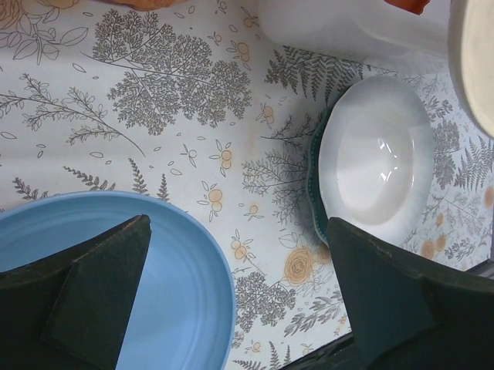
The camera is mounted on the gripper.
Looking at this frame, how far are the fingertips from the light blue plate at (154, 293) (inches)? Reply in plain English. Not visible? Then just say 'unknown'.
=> About 4.2 inches.
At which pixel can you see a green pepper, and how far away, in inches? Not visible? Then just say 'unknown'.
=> unknown
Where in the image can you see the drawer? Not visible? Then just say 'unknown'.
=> unknown
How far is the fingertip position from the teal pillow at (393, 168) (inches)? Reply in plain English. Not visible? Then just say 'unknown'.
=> unknown
